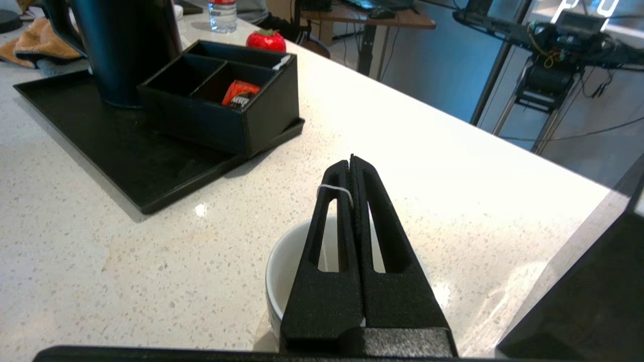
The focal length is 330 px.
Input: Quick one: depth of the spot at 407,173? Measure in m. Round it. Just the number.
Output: 0.40
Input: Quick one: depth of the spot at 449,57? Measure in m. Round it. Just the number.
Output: 1.49
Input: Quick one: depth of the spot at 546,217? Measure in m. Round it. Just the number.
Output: 0.36
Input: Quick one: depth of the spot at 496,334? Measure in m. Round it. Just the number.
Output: 0.25
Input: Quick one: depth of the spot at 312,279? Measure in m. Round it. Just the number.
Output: 0.08
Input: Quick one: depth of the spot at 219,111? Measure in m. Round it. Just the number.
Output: 0.35
